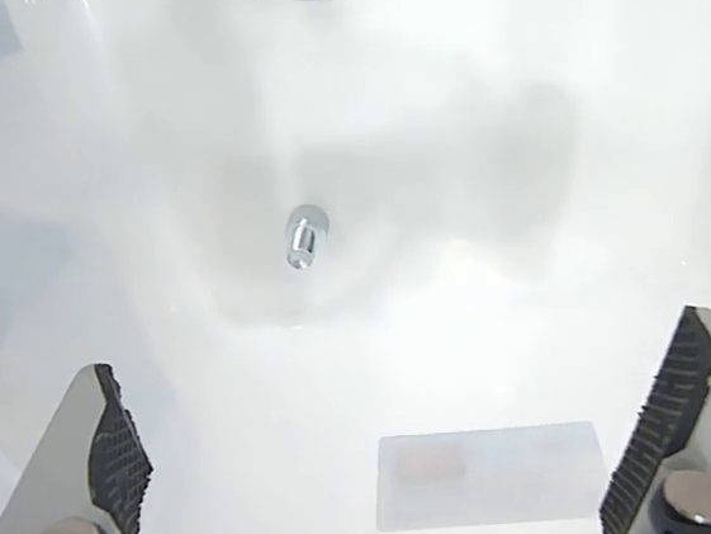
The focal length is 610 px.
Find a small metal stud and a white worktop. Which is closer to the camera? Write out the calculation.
Small metal stud: pixel (306, 234), depth ≈ 18.3 cm
White worktop: pixel (649, 78), depth ≈ 16.0 cm
Comparison: 16.0 < 18.3
Closer to the camera: white worktop
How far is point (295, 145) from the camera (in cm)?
17.1
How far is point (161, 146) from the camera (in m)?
0.17
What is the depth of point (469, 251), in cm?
19.6
